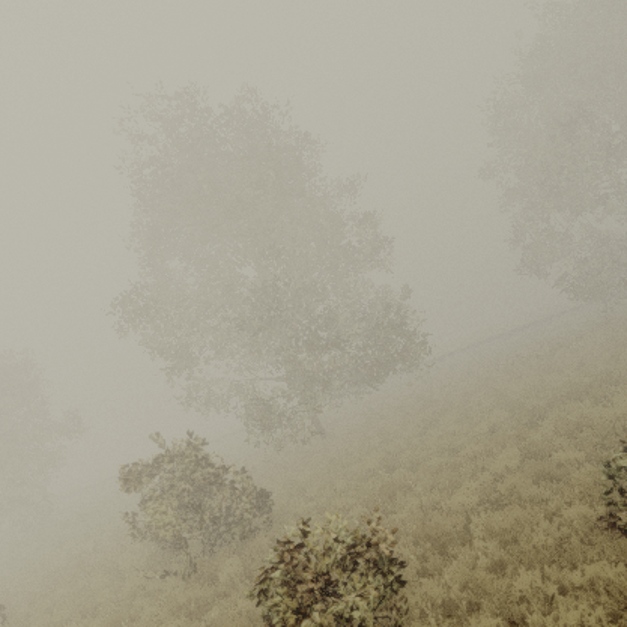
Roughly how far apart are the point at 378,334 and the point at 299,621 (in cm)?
1748

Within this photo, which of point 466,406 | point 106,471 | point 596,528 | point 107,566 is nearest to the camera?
point 596,528

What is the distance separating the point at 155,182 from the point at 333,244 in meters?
9.43

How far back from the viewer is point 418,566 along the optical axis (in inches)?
308

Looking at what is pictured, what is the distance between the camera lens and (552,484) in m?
9.26

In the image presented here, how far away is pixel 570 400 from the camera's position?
601 inches

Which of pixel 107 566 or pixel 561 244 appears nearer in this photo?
pixel 107 566

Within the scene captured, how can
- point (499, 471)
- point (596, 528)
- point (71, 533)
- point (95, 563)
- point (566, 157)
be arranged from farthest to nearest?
1. point (566, 157)
2. point (71, 533)
3. point (95, 563)
4. point (499, 471)
5. point (596, 528)

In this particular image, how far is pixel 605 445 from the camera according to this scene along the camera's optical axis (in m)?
10.8

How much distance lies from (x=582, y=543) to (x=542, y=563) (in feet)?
2.66

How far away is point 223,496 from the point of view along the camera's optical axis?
1167cm

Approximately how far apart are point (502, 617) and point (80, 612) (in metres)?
10.2

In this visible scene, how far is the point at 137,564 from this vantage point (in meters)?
12.8

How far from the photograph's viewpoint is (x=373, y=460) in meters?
15.1

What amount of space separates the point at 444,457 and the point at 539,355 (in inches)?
513

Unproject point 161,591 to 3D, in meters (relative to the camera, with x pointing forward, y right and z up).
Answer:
(11.01, -3.73, -6.82)

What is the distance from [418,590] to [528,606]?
150 cm

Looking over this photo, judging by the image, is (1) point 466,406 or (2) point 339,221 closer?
(1) point 466,406

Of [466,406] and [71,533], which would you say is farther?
[71,533]
